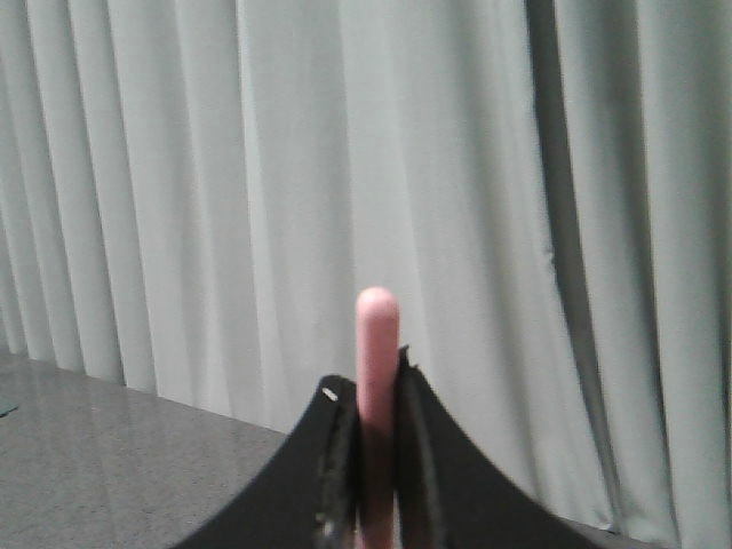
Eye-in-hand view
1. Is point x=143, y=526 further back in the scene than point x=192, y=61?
No.
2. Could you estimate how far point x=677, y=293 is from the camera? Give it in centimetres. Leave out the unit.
54
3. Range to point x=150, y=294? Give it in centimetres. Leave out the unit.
102
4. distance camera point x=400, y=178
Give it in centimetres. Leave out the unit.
69
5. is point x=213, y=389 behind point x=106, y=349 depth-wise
No.
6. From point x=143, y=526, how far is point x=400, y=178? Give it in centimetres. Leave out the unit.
53
